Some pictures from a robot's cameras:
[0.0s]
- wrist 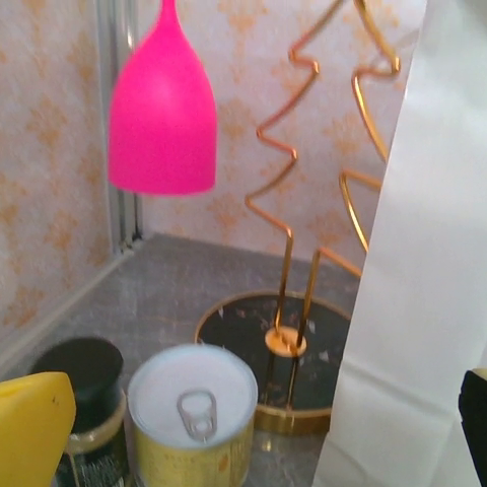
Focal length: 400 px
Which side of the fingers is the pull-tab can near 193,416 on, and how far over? 4 centimeters left
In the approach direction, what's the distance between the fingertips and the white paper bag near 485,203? 7 centimeters
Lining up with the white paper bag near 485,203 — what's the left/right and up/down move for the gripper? 8 centimeters right / 2 centimeters up
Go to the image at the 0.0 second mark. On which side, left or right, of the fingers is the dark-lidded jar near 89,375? Left
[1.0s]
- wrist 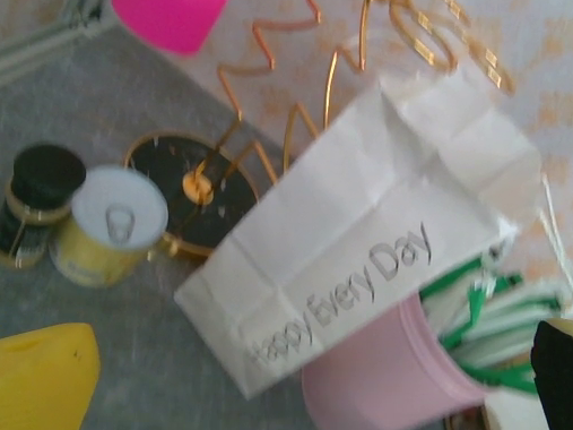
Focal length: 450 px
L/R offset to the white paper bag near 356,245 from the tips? 3 centimeters right
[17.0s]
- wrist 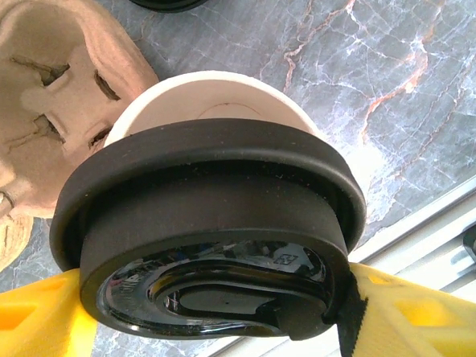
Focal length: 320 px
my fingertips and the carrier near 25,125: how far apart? 16 centimeters
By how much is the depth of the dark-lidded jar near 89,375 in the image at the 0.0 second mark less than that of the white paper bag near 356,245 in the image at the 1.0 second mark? 10 centimeters
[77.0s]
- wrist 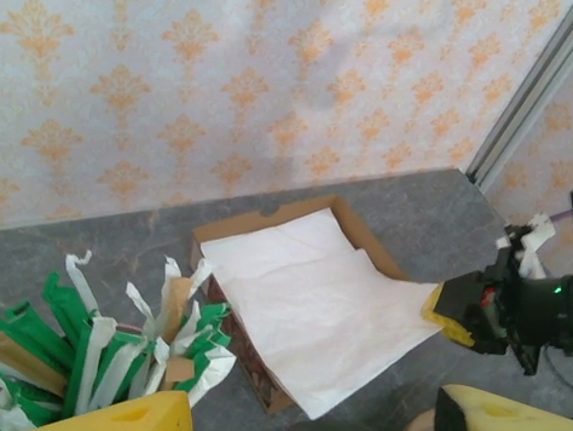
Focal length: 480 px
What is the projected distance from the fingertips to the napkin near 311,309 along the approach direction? 37 centimeters
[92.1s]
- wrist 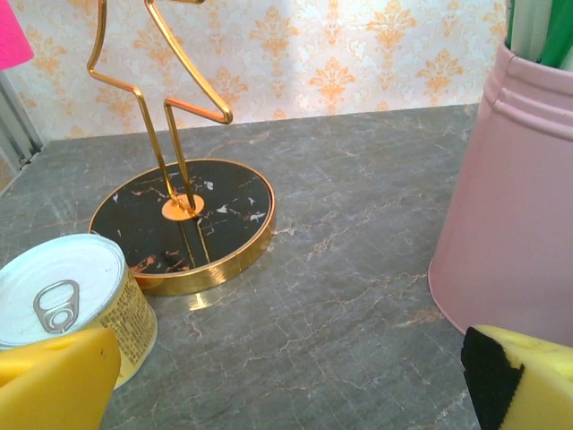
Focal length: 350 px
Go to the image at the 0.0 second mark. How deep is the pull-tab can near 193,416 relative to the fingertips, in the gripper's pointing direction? 9 centimeters
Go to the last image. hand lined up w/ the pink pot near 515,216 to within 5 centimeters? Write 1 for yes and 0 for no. 0
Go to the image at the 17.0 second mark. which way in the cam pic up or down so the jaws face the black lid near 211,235 Up
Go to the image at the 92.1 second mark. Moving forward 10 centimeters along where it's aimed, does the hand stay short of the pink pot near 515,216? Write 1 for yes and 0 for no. 0
